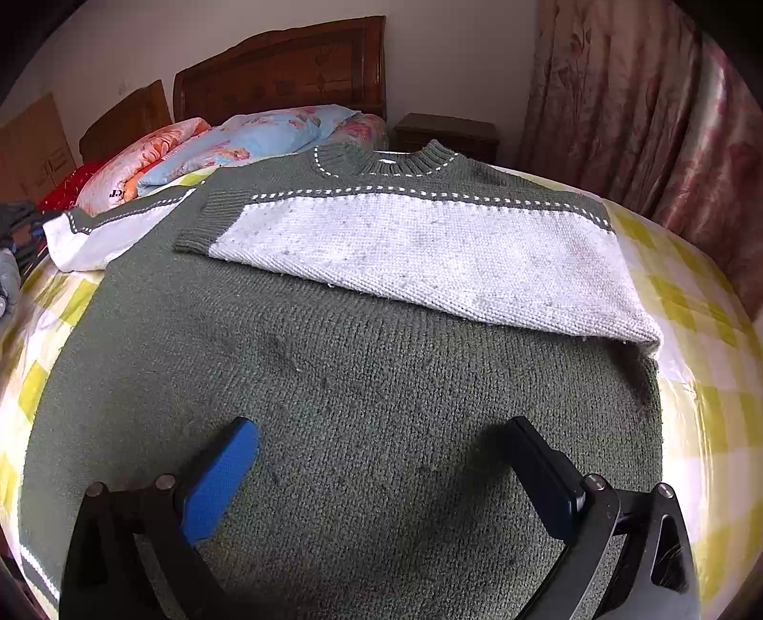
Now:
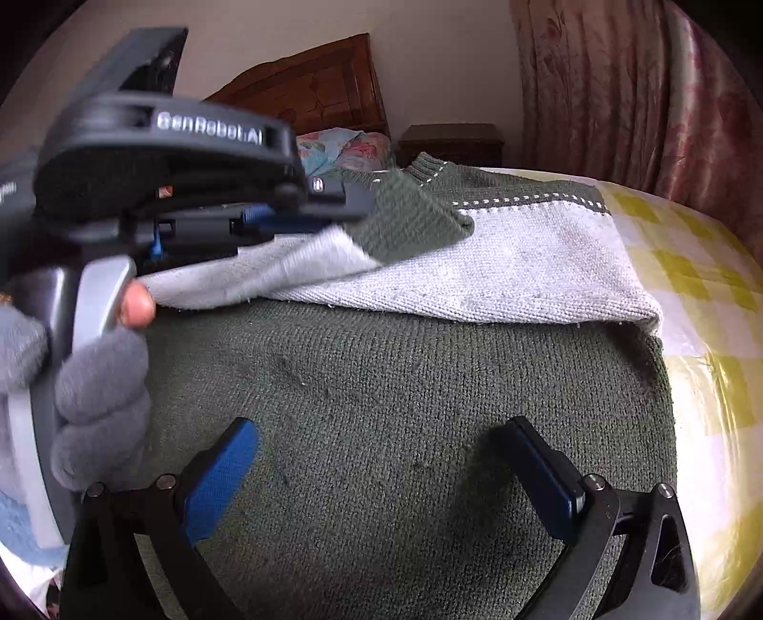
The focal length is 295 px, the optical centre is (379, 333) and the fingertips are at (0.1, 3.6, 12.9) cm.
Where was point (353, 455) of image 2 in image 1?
[353, 454]
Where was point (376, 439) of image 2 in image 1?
[379, 438]
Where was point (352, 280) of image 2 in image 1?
[355, 260]
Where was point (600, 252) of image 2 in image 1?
[606, 270]
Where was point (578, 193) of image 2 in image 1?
[587, 208]
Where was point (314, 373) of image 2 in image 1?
[312, 358]
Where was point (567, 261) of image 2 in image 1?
[575, 273]
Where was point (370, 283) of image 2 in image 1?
[376, 266]
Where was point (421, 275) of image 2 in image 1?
[431, 266]
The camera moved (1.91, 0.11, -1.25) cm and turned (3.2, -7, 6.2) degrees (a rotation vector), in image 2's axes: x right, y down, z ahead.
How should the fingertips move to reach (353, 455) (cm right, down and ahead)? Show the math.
Same point in image 1: (353, 454)
Lens distortion: small
Corrected for the turn = (353, 454) rotated by (-3.2, 7, -6.2) degrees = (403, 474)
Shift in x = 403 - 353 = 50 px
Pixels from centre = 403 - 379 = 24 px
Depth = (focal length × move right - pixels from centre × move ahead) / shift = (295 × 1.91 - 24 × (-1.25)) / 50 = (563.45 - (-30)) / 50 = 593.45 / 50 = 11.9 cm
Right of the camera ≈ -1.1 cm
Down from the camera ≈ 5.2 cm
From the fingertips = (right, down, depth) - fingertips = (-1.1, 5.2, 11.9) - (0.1, 3.6, 12.9) = (-1.2, 1.6, -1.0) cm
Between the fingers? maybe
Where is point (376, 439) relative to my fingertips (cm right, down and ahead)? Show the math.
Same point in image 1: (379, 438)
Lens distortion: small
Corrected for the turn = (379, 438) rotated by (-3.2, 7, -6.2) degrees = (428, 455)
Shift in x = 428 - 376 = 52 px
Pixels from centre = 428 - 379 = 49 px
Depth = (focal length × move right - pixels from centre × move ahead) / shift = (295 × 1.91 - 49 × (-1.25)) / 52 = (563.45 - (-61.25)) / 52 = 624.7 / 52 = 12.0 cm
Right of the camera ≈ -0.1 cm
Down from the camera ≈ 4.5 cm
From the fingertips = (right, down, depth) - fingertips = (-0.1, 4.5, 12.0) - (0.1, 3.6, 12.9) = (-0.2, 0.9, -0.9) cm
Between the fingers? yes
